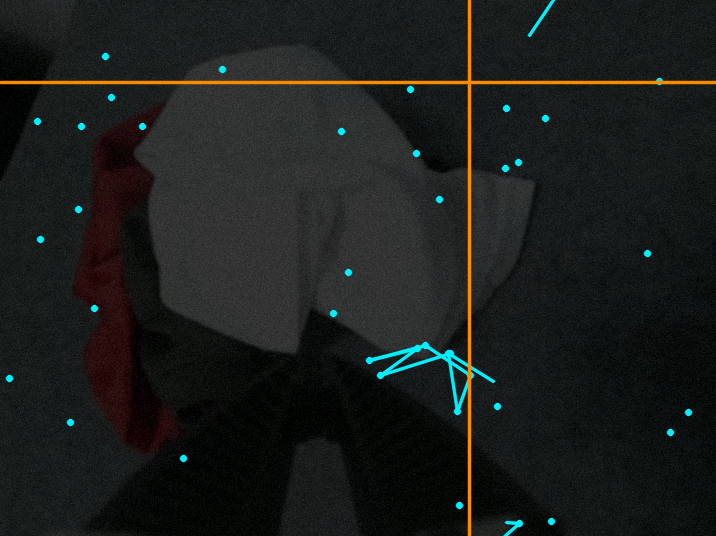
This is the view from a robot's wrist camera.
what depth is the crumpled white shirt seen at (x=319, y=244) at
27.0cm
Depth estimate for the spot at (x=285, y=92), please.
27.8cm
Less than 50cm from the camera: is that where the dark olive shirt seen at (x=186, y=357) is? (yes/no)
yes
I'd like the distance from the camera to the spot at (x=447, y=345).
30.7cm
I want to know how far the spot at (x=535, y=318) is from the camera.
29.9cm
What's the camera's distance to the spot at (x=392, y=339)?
27.5cm
